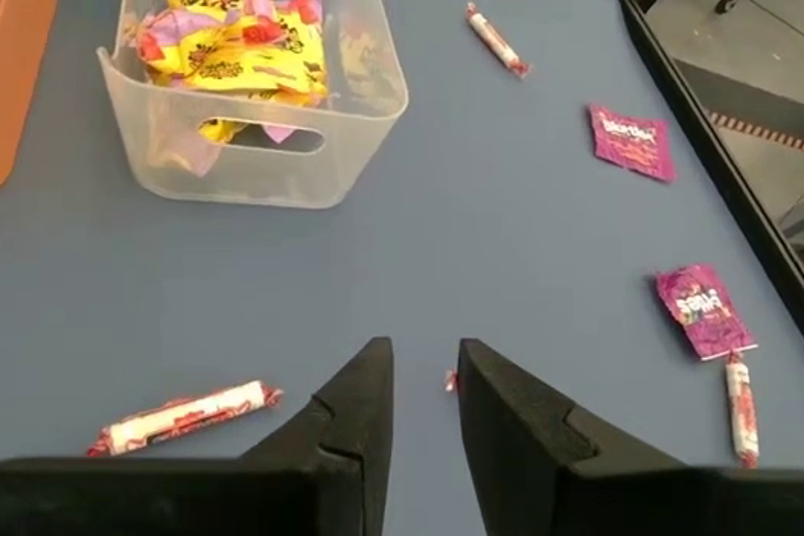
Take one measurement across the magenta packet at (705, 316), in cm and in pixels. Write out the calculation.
Real span: about 6.8 cm
Edges: (680, 269), (726, 353)
Span in pixels = sqrt((726 - 680)^2 + (353 - 269)^2) = 96 px
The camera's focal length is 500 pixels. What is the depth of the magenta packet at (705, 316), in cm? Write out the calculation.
Distance = focal length * real span / span in pixels = 500 * 6.8 / 96 = 35.4 cm
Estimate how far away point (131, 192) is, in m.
0.265
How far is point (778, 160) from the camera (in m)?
2.549
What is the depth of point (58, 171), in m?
0.257
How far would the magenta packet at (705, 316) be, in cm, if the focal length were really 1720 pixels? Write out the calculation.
Distance = focal length * real span / span in pixels = 1720 * 6.8 / 96 = 121.8 cm
